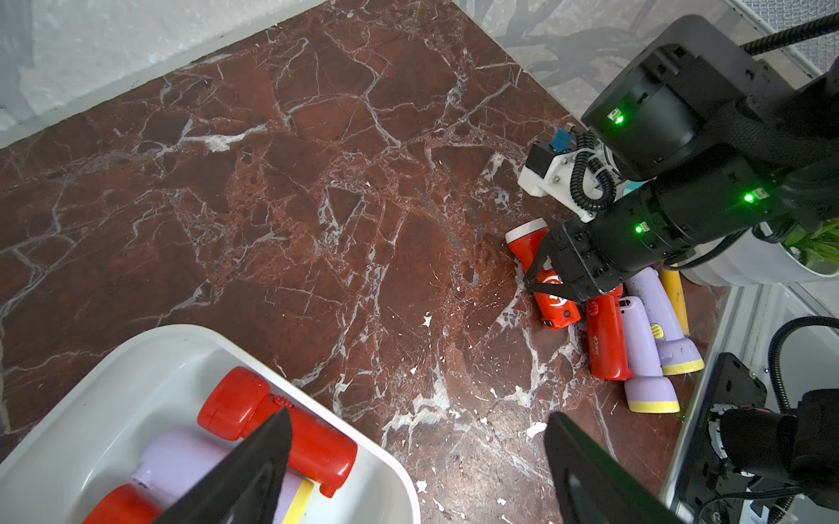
How big is the sideways gap from the hand to the stubby red flashlight at column 560, row 313, and which way? Reply in plain English.
=> Roughly 16.2 cm right.
Determine if the end effector, advanced 39 cm along its pointing direction, would still be short of the stubby red flashlight at column 560, row 313. True or false?
=> false
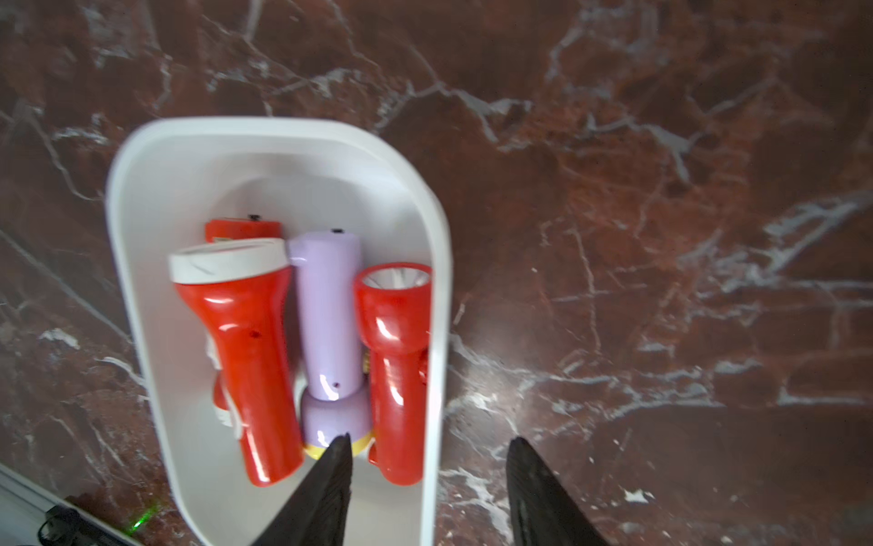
How big is the sideways gap from the hand to the white storage box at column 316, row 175, and which way? Reply in plain English.
=> Roughly 6.6 cm left.
Determine if the end effector, advanced 9 cm along its pointing direction, would still be short of the white storage box. True or false?
=> true
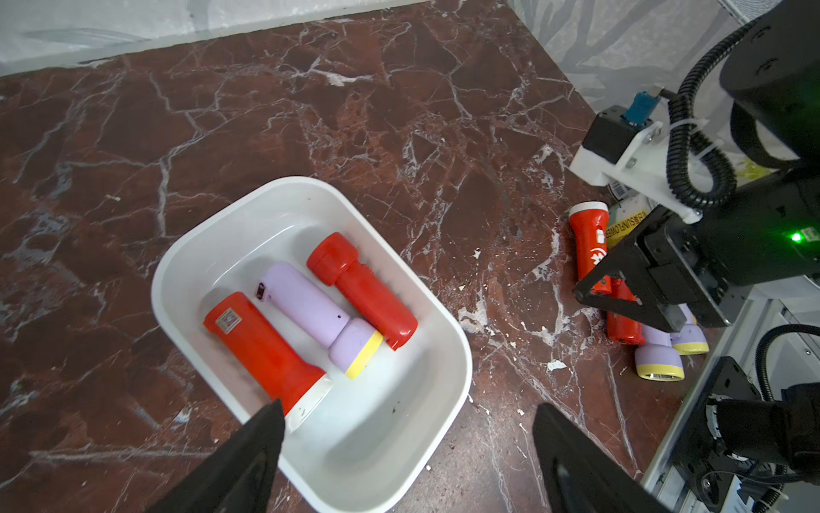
How big is the sideways gap from the hand to the stubby red flashlight at column 334, row 264, and which way? Reply in plain English.
=> Roughly 6.9 cm left.
Determine if the end effector, advanced 12 cm along its pointing direction, would still be short of the stubby red flashlight at column 334, row 264. True or false?
=> true
